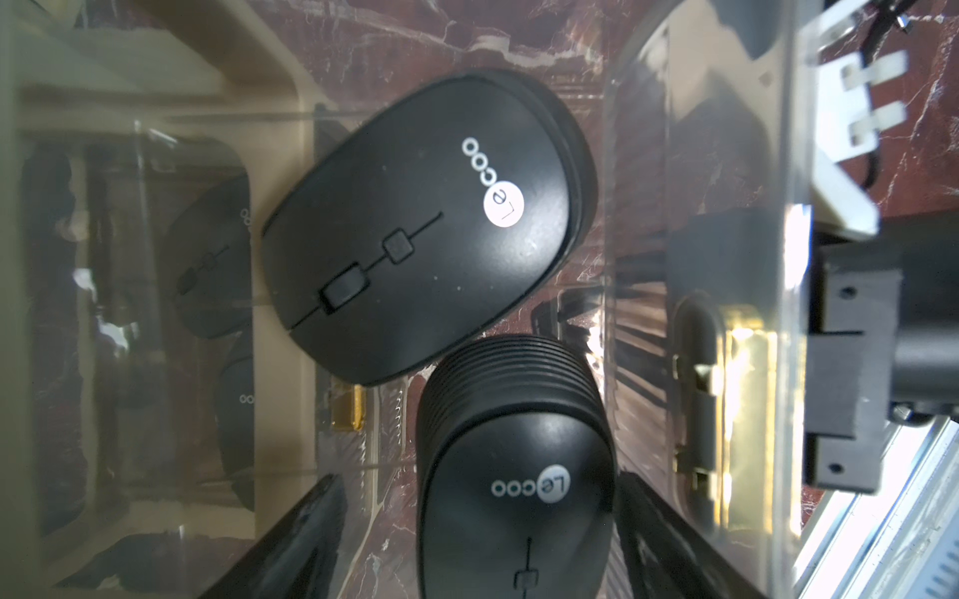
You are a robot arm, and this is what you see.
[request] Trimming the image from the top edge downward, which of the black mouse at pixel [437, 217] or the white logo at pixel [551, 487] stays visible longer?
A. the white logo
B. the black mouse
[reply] A
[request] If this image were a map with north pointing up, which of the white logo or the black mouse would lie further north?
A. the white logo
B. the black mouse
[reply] B
